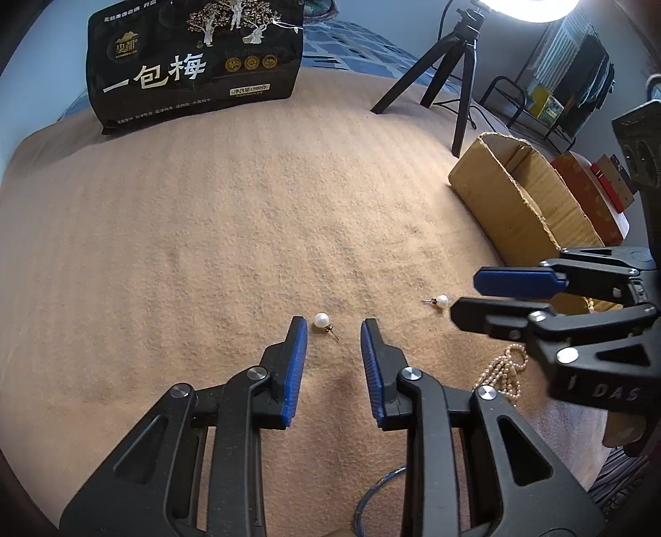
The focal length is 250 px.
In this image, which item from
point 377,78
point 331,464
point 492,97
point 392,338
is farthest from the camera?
point 492,97

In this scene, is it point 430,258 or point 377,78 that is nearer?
point 430,258

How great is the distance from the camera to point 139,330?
0.112 m

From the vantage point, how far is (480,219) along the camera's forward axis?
0.210m

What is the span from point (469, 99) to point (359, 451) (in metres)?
0.367

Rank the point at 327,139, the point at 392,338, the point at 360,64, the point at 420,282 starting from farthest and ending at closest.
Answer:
the point at 360,64 → the point at 327,139 → the point at 420,282 → the point at 392,338

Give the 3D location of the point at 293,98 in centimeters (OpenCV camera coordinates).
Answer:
(-4.6, -19.8, 26.3)

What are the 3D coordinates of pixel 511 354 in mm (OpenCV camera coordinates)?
(141, 74, 155)

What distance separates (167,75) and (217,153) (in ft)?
0.375

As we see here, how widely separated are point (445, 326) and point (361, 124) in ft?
0.747

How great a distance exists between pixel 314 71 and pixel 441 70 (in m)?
0.193

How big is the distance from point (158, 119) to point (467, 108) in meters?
0.366

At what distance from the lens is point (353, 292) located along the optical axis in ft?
0.508

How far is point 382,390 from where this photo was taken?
7.4 cm

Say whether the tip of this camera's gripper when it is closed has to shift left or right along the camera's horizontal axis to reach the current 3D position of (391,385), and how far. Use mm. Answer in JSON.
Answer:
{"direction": "right", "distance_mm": 20}

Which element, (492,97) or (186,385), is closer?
(186,385)

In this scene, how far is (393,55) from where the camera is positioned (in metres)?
0.598

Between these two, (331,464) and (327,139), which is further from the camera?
(327,139)

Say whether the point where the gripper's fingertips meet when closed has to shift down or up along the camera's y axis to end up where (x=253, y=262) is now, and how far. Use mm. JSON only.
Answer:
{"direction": "up", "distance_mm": 34}

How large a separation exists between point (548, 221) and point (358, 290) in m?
0.307

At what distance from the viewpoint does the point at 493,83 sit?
123.5cm

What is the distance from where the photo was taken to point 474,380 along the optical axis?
14.0 cm

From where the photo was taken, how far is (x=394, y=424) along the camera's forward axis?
6.6 cm

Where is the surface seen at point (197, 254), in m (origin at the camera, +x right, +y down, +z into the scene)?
(-0.084, -0.004, 0.143)

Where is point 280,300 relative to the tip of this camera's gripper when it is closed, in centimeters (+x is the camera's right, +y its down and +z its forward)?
(-2.9, -1.2, 1.2)

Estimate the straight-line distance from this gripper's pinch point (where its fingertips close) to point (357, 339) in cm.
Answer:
2.0

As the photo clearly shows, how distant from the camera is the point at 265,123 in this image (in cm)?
22.4
